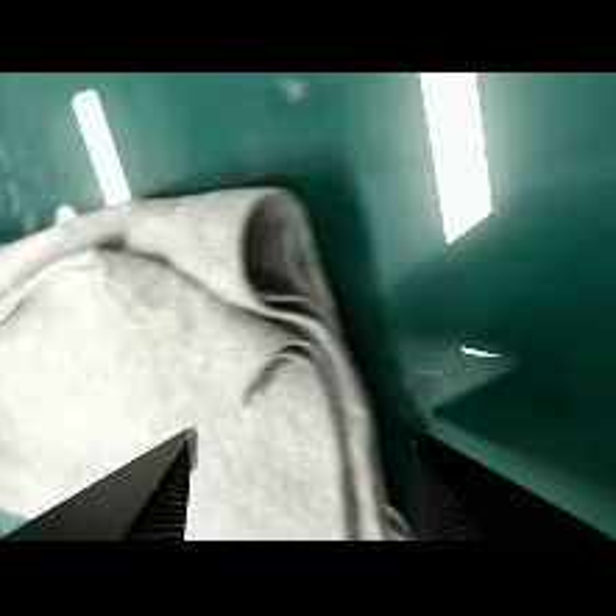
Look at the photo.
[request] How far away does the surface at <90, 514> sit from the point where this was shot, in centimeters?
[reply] About 11.3 cm.
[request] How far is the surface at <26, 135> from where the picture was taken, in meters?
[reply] 0.220 m from the camera.
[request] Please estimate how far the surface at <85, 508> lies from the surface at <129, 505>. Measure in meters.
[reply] Around 0.008 m.
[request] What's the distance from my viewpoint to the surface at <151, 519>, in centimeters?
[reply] Around 13.0 cm.
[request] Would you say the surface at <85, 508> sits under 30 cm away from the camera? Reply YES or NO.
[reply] YES
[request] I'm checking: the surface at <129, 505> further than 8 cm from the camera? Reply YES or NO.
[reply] YES
